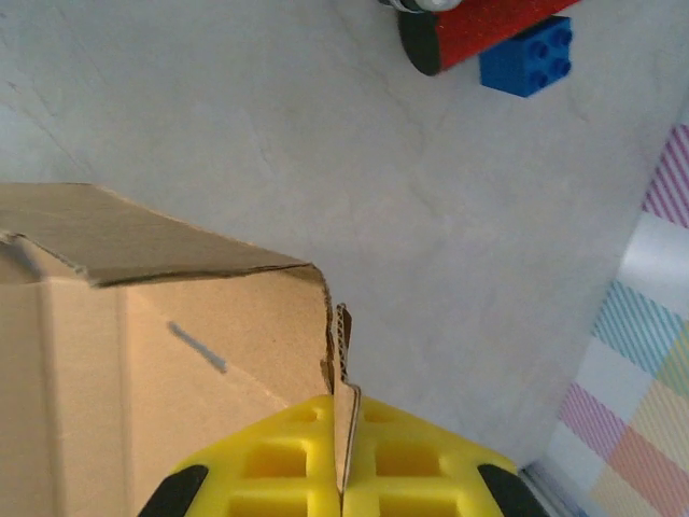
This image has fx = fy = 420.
How wide is the blue brick, for grasping purposes?
A) 0.07 m
B) 0.03 m
=> B) 0.03 m
From where this photo was taken, how far away is the red cylinder?
A) 0.42 m
B) 0.20 m
C) 0.05 m
D) 0.10 m
=> B) 0.20 m
Compute the depth of the blue brick in camera coordinates.
A) 0.22 m
B) 0.41 m
=> A) 0.22 m
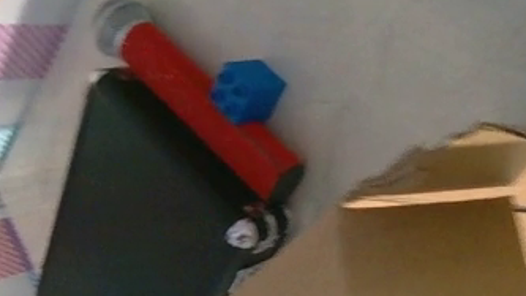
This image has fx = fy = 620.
How wide is the blue block, for grasping purposes?
A) 0.05 m
B) 0.10 m
=> A) 0.05 m
From where this photo was taken, how far away is the red cylinder?
A) 0.46 m
B) 0.28 m
=> A) 0.46 m
Compute the depth of the blue block in camera coordinates.
A) 0.43 m
B) 0.28 m
C) 0.18 m
=> A) 0.43 m
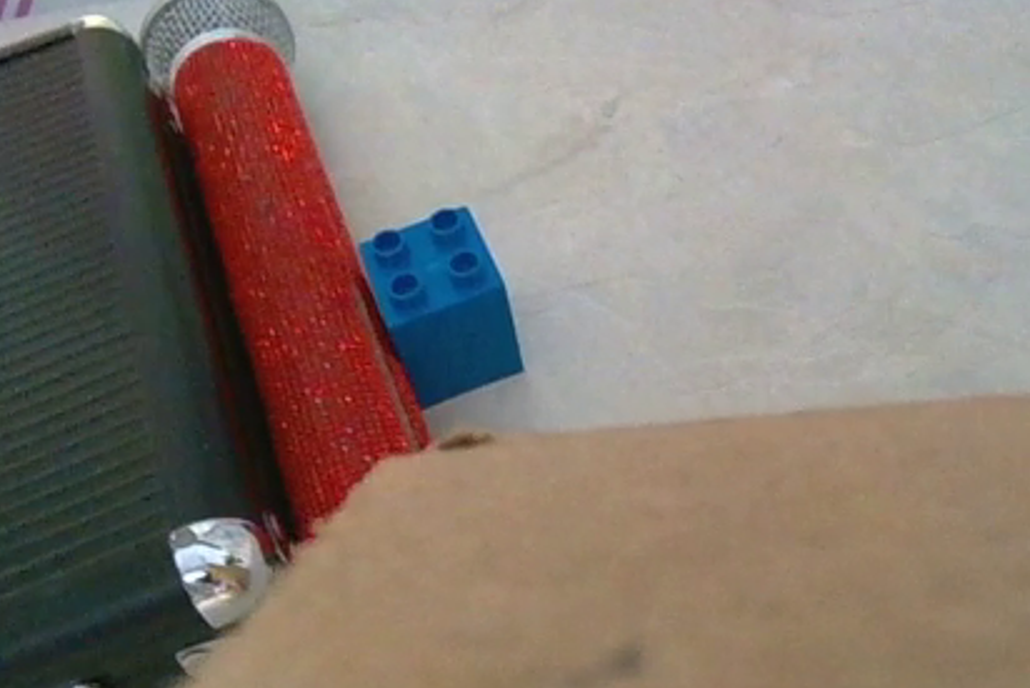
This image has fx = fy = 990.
From where this photo was taken, how far away is the blue brick?
A) 0.06 m
B) 0.25 m
C) 0.12 m
D) 0.03 m
=> B) 0.25 m
Compute the depth of the red glittery cylinder in camera coordinates.
A) 0.41 m
B) 0.25 m
=> B) 0.25 m
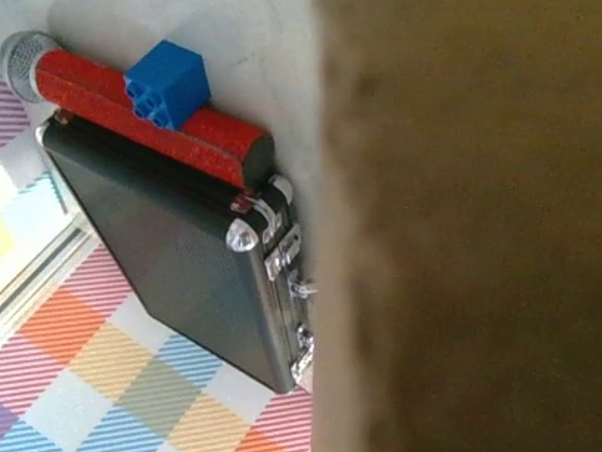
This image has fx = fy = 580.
From where this photo was taken, how far away is the red cylinder?
A) 0.40 m
B) 0.79 m
=> A) 0.40 m
Compute the depth of the black case in camera coordinates.
A) 0.48 m
B) 0.98 m
=> A) 0.48 m
